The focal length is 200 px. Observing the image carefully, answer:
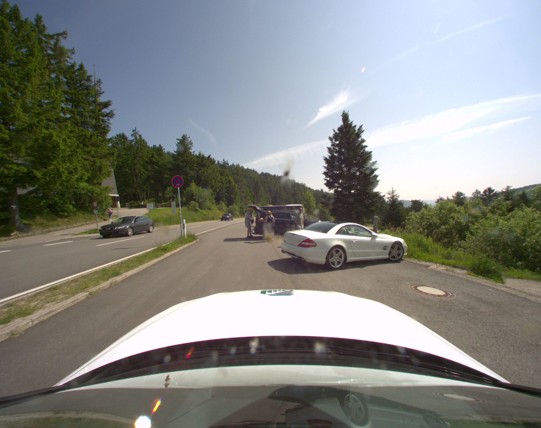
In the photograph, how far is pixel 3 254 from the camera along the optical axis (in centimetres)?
825

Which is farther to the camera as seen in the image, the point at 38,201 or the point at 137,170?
the point at 137,170

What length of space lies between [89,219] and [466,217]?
131 ft

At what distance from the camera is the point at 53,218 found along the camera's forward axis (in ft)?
67.1

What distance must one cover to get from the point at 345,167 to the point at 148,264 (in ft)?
59.3

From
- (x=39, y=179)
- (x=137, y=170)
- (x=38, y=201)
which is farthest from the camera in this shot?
(x=137, y=170)

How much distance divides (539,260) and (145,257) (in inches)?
644

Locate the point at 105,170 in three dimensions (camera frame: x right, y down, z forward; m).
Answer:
(-22.42, -5.54, 26.96)

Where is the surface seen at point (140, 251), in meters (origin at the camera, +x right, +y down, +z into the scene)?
(-5.34, 1.53, 8.05)

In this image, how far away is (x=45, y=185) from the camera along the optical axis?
16570 mm

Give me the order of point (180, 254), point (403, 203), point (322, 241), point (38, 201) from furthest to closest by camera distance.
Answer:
point (403, 203) → point (38, 201) → point (180, 254) → point (322, 241)

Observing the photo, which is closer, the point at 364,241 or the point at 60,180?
the point at 364,241

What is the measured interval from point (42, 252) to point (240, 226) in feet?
45.4

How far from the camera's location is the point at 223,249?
8487mm

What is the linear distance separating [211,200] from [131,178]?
21417 millimetres

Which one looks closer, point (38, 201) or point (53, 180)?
point (53, 180)

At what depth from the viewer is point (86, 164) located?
23071 millimetres

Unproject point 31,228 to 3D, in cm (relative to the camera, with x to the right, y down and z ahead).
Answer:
(-2134, 134, 1781)

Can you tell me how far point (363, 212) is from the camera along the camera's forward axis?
61.5ft

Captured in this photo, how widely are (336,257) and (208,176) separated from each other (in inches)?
2342

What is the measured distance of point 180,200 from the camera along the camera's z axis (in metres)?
71.4

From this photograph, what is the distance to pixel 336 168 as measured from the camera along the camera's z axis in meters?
19.9

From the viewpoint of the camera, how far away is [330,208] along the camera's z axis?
20.7m
